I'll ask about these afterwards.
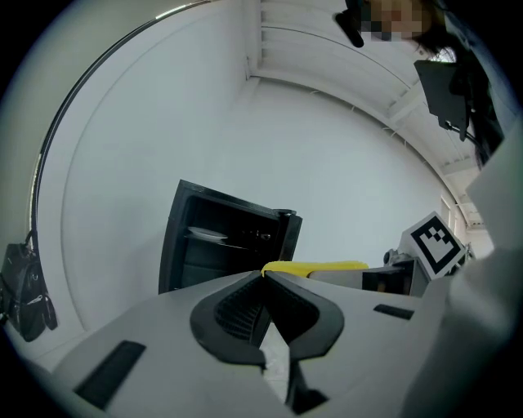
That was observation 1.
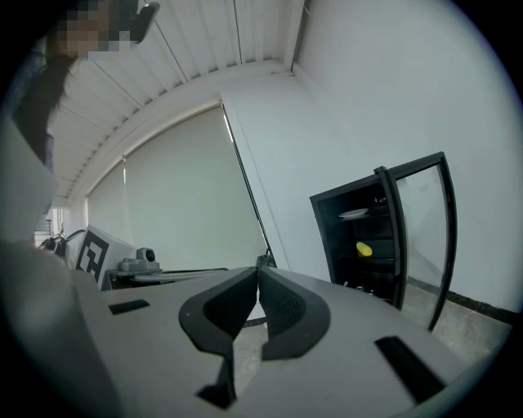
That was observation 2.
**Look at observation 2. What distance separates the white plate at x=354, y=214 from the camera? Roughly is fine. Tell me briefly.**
That's 574 mm.

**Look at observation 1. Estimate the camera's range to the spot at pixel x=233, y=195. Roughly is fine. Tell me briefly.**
Approximately 1073 mm.

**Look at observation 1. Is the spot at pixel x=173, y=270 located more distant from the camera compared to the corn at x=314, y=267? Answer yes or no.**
Yes.

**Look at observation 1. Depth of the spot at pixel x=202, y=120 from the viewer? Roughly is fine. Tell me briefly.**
Maybe 777 mm.

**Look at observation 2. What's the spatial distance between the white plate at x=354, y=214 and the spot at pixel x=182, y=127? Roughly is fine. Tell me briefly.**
They're about 2013 mm apart.

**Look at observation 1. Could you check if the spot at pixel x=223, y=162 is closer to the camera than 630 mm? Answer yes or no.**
No.

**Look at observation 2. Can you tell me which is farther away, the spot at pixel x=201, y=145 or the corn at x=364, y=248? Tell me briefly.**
The spot at pixel x=201, y=145 sits farther back.

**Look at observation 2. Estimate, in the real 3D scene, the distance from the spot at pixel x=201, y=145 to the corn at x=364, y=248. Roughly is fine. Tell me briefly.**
Best guess: 1715 mm.

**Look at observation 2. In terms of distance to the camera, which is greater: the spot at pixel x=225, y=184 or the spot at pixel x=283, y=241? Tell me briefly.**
The spot at pixel x=225, y=184.

